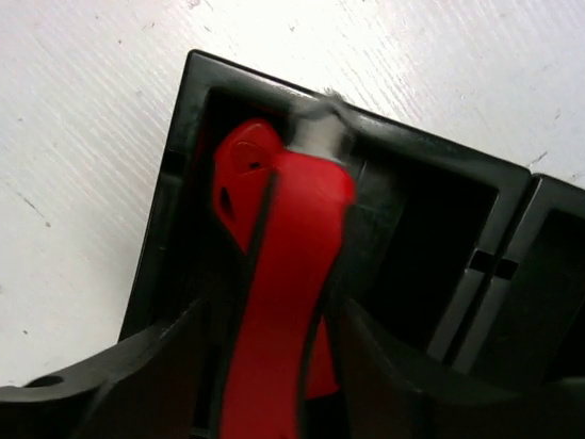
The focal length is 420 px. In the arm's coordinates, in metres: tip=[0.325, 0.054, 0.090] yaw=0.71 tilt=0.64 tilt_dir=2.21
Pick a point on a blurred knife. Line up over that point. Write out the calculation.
Blurred knife: at (280, 299)
Going straight down, the gripper lands at: (272, 308)
Offset right in the picture ~ 0.002 m
Offset up in the picture ~ 0.011 m
Picture right, in the arm's axes = (cos(yaw), sin(yaw)) = (cos(0.71), sin(0.71)) = (0.758, 0.652)
Picture up, in the arm's axes = (-sin(yaw), cos(yaw)) = (-0.652, 0.758)
Move = offset right * picture right + offset up * picture up = 0.002 * (0.758, 0.652) + 0.011 * (-0.652, 0.758) = (-0.006, 0.010) m
New position = tip + move = (0.325, 0.054) + (-0.006, 0.010) = (0.319, 0.064) m
Length of the move = sqrt((-0.006)**2 + 0.010**2) = 0.012 m
Lined up before moving (within 0.02 m)? 0.012 < 0.02, so yes
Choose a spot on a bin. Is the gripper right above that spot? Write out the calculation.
Bin: at (164, 213)
Going straight down, the gripper lands at: (272, 308)
Offset right in the picture ~ -0.037 m
Offset up in the picture ~ 0.034 m
Picture right, in the arm's axes = (cos(yaw), sin(yaw)) = (cos(0.71), sin(0.71)) = (0.758, 0.652)
Picture up, in the arm's axes = (-sin(yaw), cos(yaw)) = (-0.652, 0.758)
Move = offset right * picture right + offset up * picture up = -0.037 * (0.758, 0.652) + 0.034 * (-0.652, 0.758) = (-0.050, 0.002) m
New position = tip + move = (0.325, 0.054) + (-0.050, 0.002) = (0.275, 0.056) m
Length of the move = sqrt((-0.050)**2 + 0.002**2) = 0.050 m
Lined up (within 0.02 m)? 0.050 >= 0.02, so no
